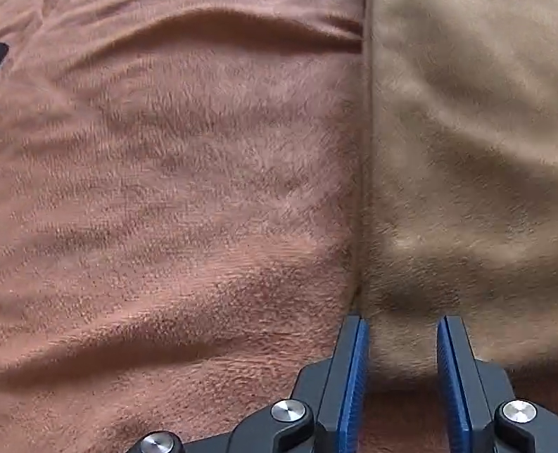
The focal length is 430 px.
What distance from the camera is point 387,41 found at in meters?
0.175

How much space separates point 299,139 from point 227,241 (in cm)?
5.2

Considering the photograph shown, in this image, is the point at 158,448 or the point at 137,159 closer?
the point at 158,448

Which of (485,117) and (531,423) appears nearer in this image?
(531,423)

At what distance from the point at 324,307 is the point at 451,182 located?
0.205 feet

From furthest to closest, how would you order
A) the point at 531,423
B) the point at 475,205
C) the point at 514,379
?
1. the point at 475,205
2. the point at 514,379
3. the point at 531,423

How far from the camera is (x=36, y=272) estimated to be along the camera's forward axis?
0.559ft

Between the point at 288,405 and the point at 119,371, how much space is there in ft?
0.297

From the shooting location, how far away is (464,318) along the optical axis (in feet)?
0.411

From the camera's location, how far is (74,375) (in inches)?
5.79

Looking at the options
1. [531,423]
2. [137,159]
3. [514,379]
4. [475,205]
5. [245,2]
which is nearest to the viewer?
[531,423]

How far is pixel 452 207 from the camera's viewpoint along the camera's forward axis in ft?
0.459

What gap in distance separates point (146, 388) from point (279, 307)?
0.057 metres

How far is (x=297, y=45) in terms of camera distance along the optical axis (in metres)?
0.202

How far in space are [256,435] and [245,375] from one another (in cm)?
6.5

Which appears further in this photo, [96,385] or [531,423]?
[96,385]

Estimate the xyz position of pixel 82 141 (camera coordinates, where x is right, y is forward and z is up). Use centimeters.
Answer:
(-10.1, 19.9, 4.0)

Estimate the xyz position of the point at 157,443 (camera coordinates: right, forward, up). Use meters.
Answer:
(-0.025, 0.071, -0.039)

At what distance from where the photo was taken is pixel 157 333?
0.148 meters

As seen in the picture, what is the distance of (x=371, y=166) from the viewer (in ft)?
0.491

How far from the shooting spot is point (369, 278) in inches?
5.23

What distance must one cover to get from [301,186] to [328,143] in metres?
0.023

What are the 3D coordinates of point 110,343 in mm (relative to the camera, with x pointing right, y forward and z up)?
(-65, 150, -42)
